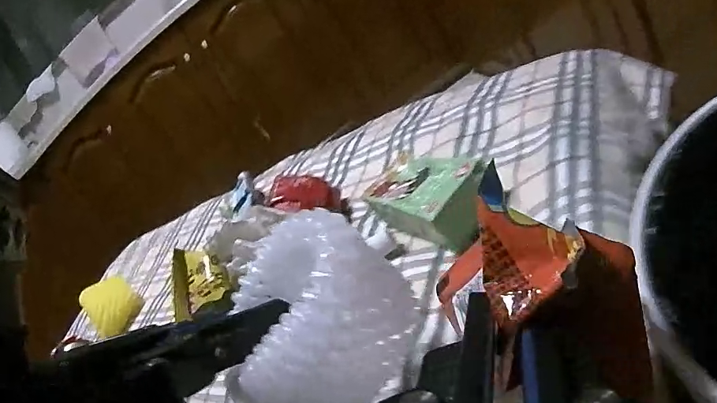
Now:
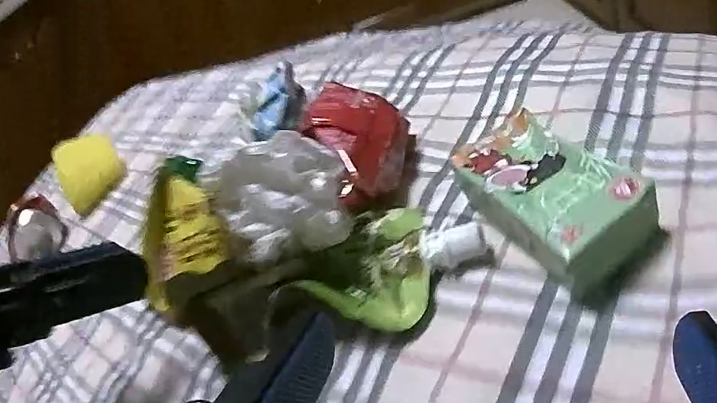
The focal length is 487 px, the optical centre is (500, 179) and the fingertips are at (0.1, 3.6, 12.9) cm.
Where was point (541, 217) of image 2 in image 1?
[415, 205]
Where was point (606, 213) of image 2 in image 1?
[451, 188]
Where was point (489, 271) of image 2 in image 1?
[402, 257]
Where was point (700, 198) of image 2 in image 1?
[526, 163]
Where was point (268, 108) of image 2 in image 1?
[240, 207]
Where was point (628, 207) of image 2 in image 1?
[463, 179]
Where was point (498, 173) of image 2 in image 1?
[390, 192]
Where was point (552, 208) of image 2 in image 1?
[422, 198]
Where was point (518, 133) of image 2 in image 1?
[401, 166]
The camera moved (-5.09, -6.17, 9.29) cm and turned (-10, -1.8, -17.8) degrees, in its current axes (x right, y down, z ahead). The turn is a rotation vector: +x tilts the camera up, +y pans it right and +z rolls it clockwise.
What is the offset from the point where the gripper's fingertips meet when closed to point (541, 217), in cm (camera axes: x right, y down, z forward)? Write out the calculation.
Same point in image 1: (415, 205)
Lens distortion: small
Without the rotation = (415, 205) rotated by (10, 1.8, 17.8) degrees = (439, 96)
Parallax in y = 96 - 217 = -121 px
Pixels from centre = 96 - 179 = -83 px
Depth = (focal length * move down - pixels from centre * move ahead) / parallax = (487 * (-6.17) - (-83) * 9.29) / (-121) = (-3004.79 - (-771.07)) / (-121) = -2233.72 / (-121) = 18.5 cm
Right of the camera = (x - centre x) * depth / focal length = (541 - 500) * 18.5 / 487 = 1.6 cm
Down from the camera = (y - centre y) * depth / focal length = (217 - 179) * 18.5 / 487 = 1.4 cm
From the fingertips = (right, down, depth) - fingertips = (1.6, 1.4, 18.5) - (0.1, 3.6, 12.9) = (1.5, -2.2, 5.6) cm
Between the fingers? no
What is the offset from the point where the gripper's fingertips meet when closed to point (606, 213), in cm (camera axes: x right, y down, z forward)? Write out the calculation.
Same point in image 1: (451, 188)
Lens distortion: small
Without the rotation = (451, 188) rotated by (10, 1.8, 17.8) degrees = (478, 91)
Parallax in x = 478 - 606 = -128 px
Pixels from centre = 478 - 500 = -22 px
Depth = (focal length * move right - pixels from centre * move ahead) / parallax = (487 * (-5.09) - (-22) * 9.29) / (-128) = (-2478.83 - (-204.38)) / (-128) = -2274.45 / (-128) = 17.8 cm
Right of the camera = (x - centre x) * depth / focal length = (606 - 500) * 17.8 / 487 = 3.9 cm
Down from the camera = (y - centre y) * depth / focal length = (213 - 179) * 17.8 / 487 = 1.2 cm
From the fingertips = (right, down, depth) - fingertips = (3.9, 1.2, 17.8) - (0.1, 3.6, 12.9) = (3.8, -2.4, 4.9) cm
Between the fingers? no
